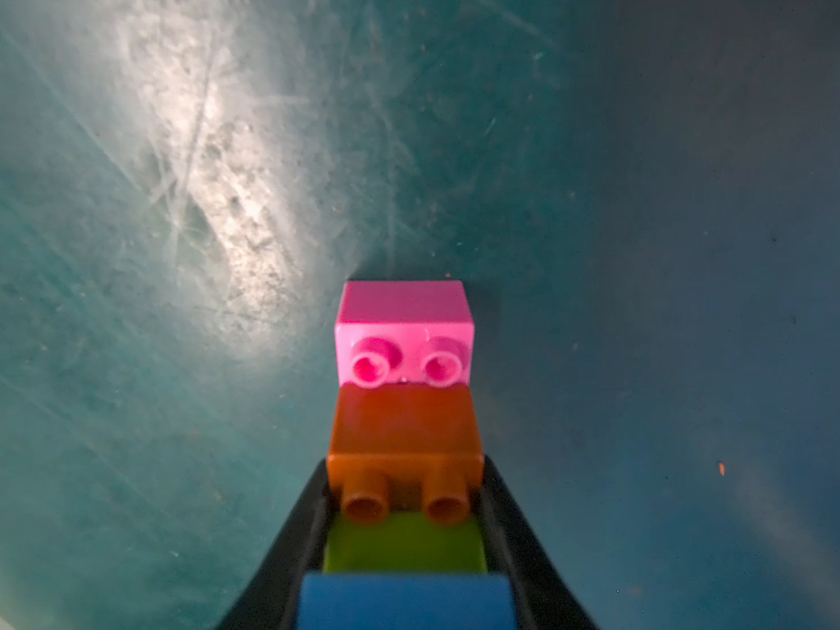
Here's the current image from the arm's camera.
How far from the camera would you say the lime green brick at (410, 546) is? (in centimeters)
approximately 7.3 centimeters
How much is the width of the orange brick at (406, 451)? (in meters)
approximately 0.030 meters
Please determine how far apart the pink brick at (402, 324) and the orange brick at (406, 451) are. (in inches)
approximately 0.9 inches
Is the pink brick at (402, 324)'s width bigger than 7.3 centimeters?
no
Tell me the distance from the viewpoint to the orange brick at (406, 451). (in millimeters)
approximately 75 millimeters
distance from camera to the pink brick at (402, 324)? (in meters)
approximately 0.083 meters
